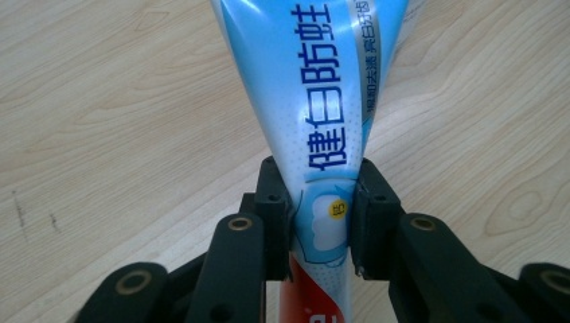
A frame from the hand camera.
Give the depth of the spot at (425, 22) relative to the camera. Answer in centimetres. In this image, the depth of the spot at (425, 22) is roughly 22.9 centimetres.
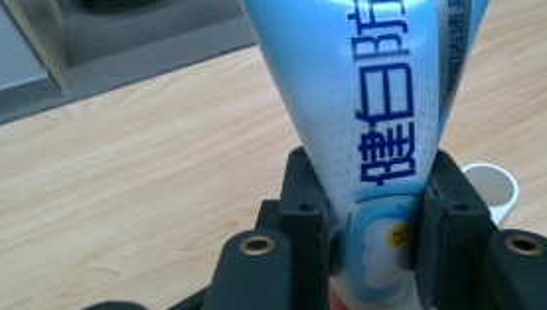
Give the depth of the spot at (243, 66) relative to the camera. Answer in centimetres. In this image, the depth of the spot at (243, 66) is roughly 39.6 centimetres.
